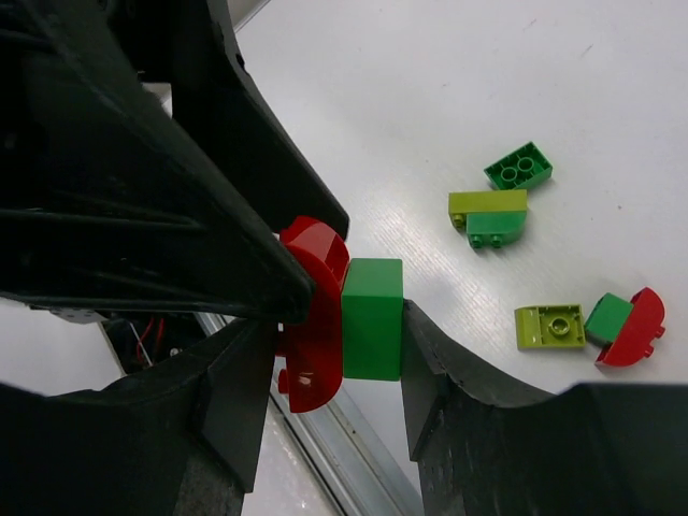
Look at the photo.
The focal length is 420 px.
1. Along the viewing direction, how far away is the point at (x=274, y=483) (centimeters)? Round it. Write numbers in words.
Thirty-seven centimetres.
2. what's the real distance the point at (x=274, y=483) to the point at (x=363, y=368)
(in centimeters) Round it. Write numbers in words.
Twenty-nine centimetres.
3. Which of these two is further from the camera: the point at (x=33, y=36), the point at (x=341, y=27)?
The point at (x=341, y=27).
